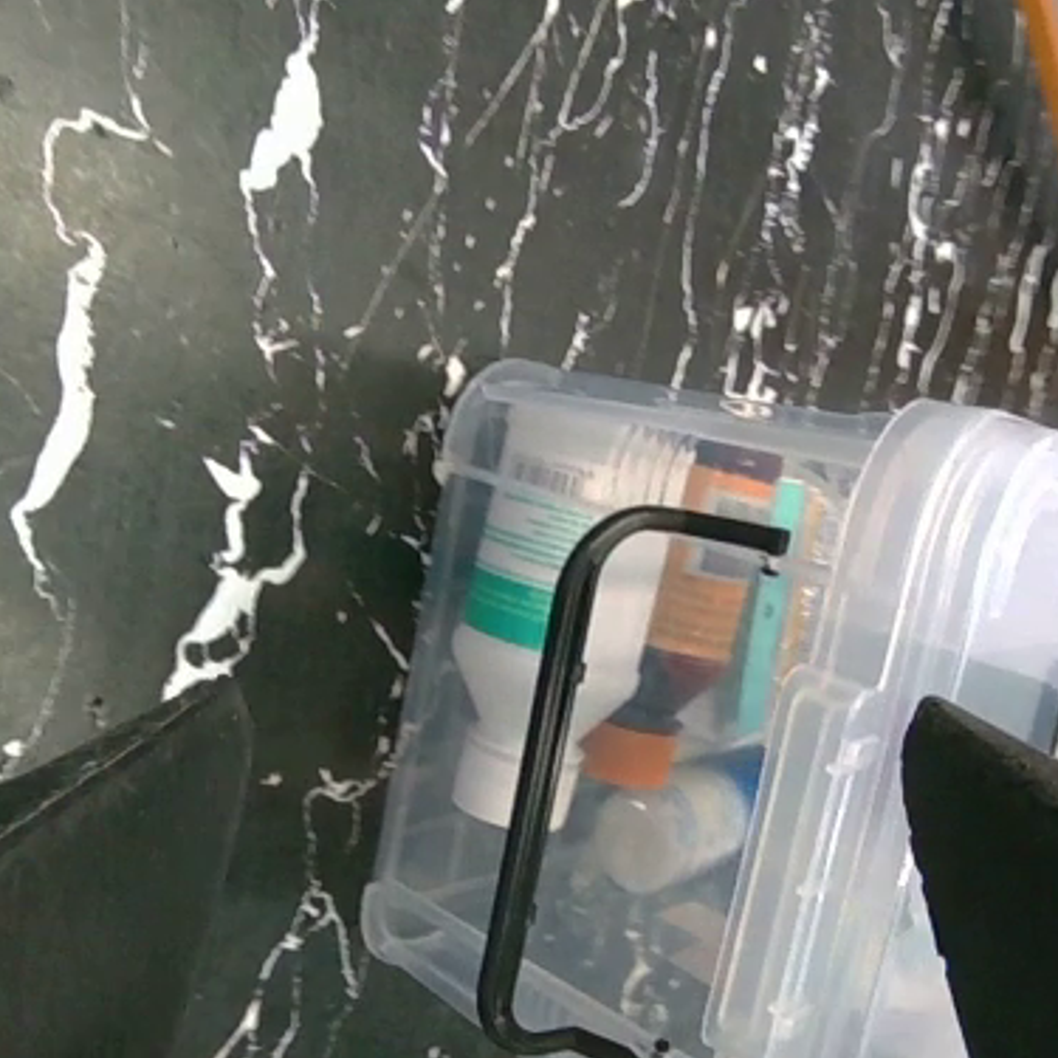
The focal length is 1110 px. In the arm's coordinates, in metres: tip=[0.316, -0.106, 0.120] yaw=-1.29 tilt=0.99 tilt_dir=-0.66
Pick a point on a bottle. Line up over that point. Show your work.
Bottle: pixel (579, 466)
Going straight down, the gripper lands at: (155, 550)
Error right in the image ~ 0.076 m
Error up in the image ~ 0.008 m
Image right, in the arm's axes = (cos(yaw), sin(yaw)) = (cos(-1.29), sin(-1.29)) = (0.277, -0.961)
Image up, in the arm's axes = (-sin(yaw), cos(yaw)) = (0.961, 0.277)
Move = error right * image right + error up * image up = 0.076 * (0.277, -0.961) + 0.008 * (0.961, 0.277) = (0.029, -0.071) m
Target = tip + move = (0.316, -0.106) + (0.029, -0.071) = (0.345, -0.177) m
Distance to move = sqrt(0.029**2 + (-0.071)**2) = 0.077 m
Lined up before the move (within 0.02 m)? 0.077 >= 0.02, so no
